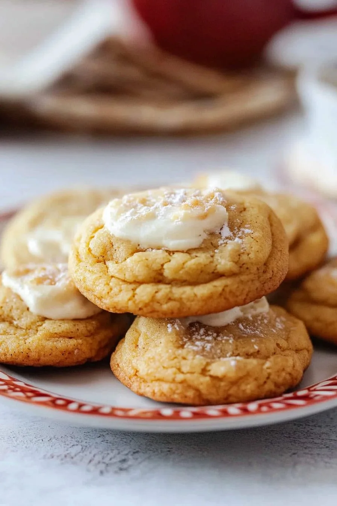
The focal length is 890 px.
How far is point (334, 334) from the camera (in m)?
0.334
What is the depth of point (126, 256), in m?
0.307
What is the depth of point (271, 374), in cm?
29.5
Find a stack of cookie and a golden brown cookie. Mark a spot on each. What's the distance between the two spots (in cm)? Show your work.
Stack of cookie: at (194, 295), depth ~ 29.3 cm
Golden brown cookie: at (182, 269), depth ~ 29.7 cm
Difference across the image ~ 0.9 cm
Depth difference = 29.7 - 29.3 = 0.4 cm
Total distance = sqrt(difference across the image**2 + depth difference**2) = sqrt(0.9**2 + 0.4**2) = 1.0 cm
